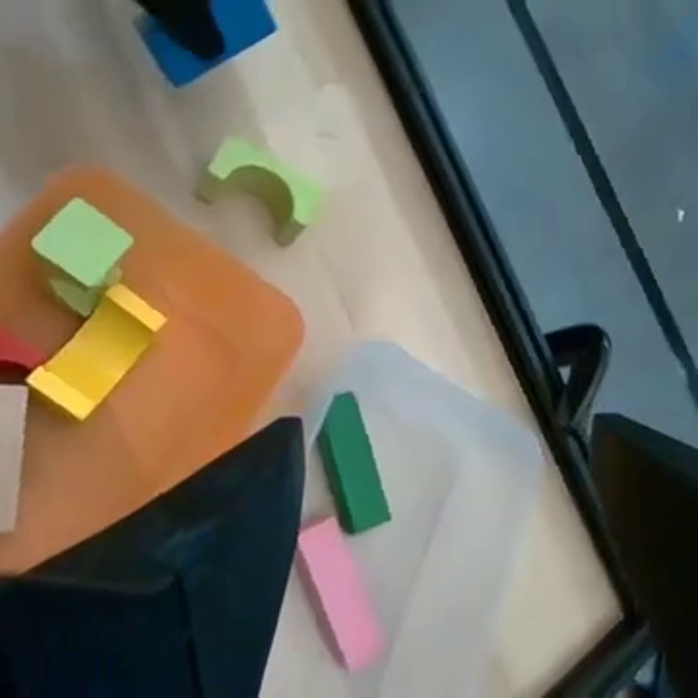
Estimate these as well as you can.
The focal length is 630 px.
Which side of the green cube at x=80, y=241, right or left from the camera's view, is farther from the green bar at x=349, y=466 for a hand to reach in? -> left
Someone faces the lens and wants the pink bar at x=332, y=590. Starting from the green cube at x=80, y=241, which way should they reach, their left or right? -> left
